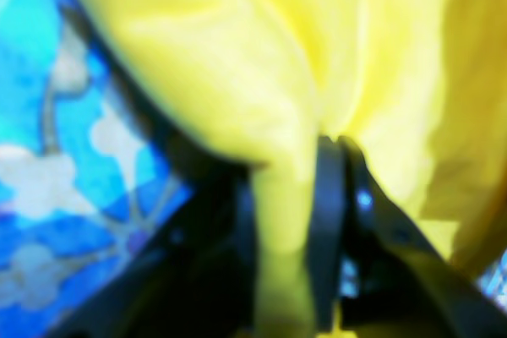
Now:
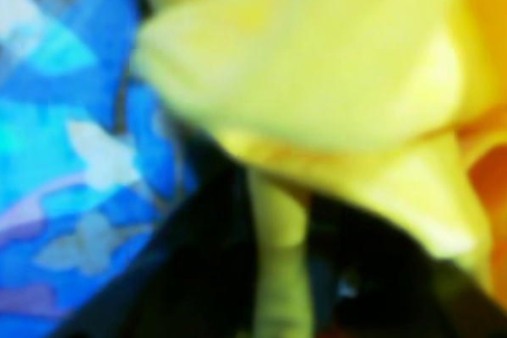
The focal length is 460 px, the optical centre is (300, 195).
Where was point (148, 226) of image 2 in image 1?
[104, 252]
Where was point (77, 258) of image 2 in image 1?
[17, 295]
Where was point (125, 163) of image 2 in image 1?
[63, 186]
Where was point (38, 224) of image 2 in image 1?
out of view
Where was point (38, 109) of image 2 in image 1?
out of view
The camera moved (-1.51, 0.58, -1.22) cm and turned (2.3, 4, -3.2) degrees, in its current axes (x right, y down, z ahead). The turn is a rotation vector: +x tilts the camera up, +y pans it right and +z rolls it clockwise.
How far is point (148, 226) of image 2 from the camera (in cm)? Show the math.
In image 1: (104, 252)
Lens distortion: small
Corrected for the turn = (104, 252) rotated by (-2.3, -4, 3.2) degrees = (60, 261)
Shift in x = 60 - 148 = -88 px
Pixels from centre = 60 - 300 = -240 px
Depth = (focal length · move right - pixels from centre · move ahead) / shift = (460 · (-1.51) - (-240) · (-1.22)) / (-88) = (-694.6 - 292.8) / (-88) = -987.4 / (-88) = 11.2 cm
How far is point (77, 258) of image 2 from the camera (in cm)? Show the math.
In image 1: (17, 295)
Lens distortion: small
Corrected for the turn = (17, 295) rotated by (-2.3, -4, 3.2) degrees = (-38, 302)
Shift in x = -38 - 77 = -115 px
Pixels from centre = -38 - 300 = -338 px
Depth = (focal length · move right - pixels from centre · move ahead) / shift = (460 · (-1.51) - (-338) · (-1.22)) / (-115) = (-694.6 - 412.36) / (-115) = -1106.96 / (-115) = 9.6 cm
